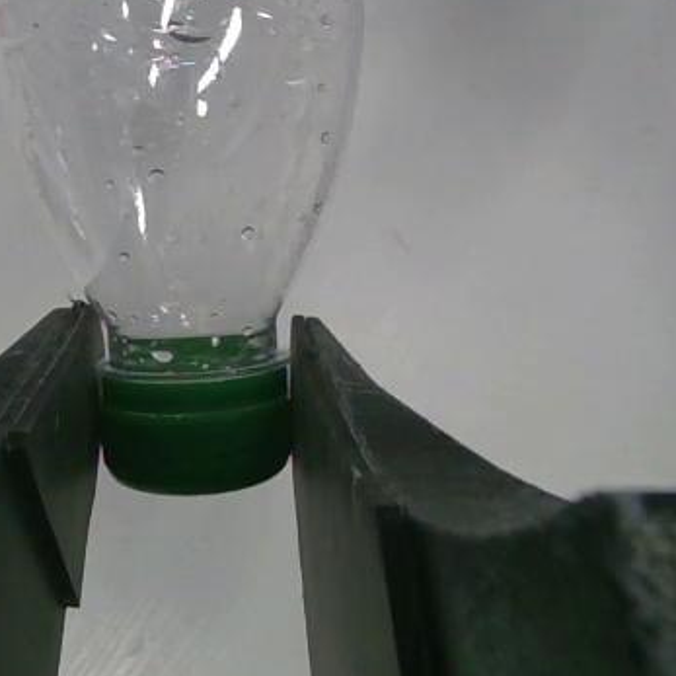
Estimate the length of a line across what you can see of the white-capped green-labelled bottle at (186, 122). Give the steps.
Real span ≈ 5.3 cm
Edge pixels: (18, 126), (349, 120)
Apparent span = √((349 - 18)² + (126 - 120)²) = 331 px
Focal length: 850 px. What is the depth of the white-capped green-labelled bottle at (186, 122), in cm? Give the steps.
Depth = focal length × real span / apparent span = 850 × 5.3 / 331 = 13.6 cm
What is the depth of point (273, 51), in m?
0.13
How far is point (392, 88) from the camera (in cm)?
45.9
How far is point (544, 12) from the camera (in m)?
0.52
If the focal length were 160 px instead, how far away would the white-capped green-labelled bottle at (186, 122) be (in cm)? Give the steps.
Depth = focal length × real span / apparent span = 160 × 5.3 / 331 = 2.6 cm
